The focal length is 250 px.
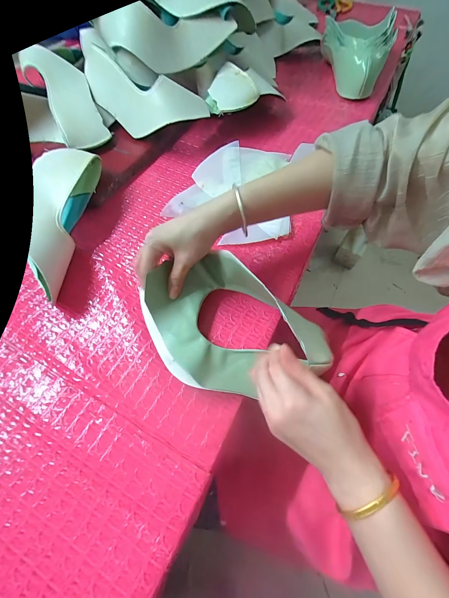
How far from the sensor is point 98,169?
0.403 metres

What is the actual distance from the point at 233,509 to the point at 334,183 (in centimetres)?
42.2

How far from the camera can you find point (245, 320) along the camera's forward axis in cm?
31.2

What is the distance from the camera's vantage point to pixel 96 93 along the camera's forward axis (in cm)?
45.9

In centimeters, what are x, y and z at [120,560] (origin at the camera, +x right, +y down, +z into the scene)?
(-8.9, 22.3, 21.1)

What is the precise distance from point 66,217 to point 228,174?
0.268 metres

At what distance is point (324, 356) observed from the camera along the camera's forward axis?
26.1 cm

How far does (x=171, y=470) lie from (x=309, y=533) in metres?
0.225

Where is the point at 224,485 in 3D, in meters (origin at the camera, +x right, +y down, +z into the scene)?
(0.000, 0.251, 0.334)

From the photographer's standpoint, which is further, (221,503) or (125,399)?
(221,503)

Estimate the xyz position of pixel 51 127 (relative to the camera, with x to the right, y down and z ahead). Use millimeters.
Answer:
(-314, -312, 451)

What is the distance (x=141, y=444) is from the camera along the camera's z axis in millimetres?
251

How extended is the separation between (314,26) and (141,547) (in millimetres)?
1123

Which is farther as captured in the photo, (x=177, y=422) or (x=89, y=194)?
(x=89, y=194)

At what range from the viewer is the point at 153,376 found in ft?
0.924

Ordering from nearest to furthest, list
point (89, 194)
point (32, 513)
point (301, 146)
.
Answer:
point (32, 513), point (89, 194), point (301, 146)

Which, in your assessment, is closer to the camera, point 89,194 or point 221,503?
point 221,503

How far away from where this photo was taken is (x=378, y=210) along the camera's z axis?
0.923 feet

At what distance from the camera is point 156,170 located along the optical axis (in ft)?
1.491

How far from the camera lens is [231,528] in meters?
0.338

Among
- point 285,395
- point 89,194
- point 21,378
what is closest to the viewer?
point 285,395

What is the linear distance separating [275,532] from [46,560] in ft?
0.868

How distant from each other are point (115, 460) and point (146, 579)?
0.093 meters
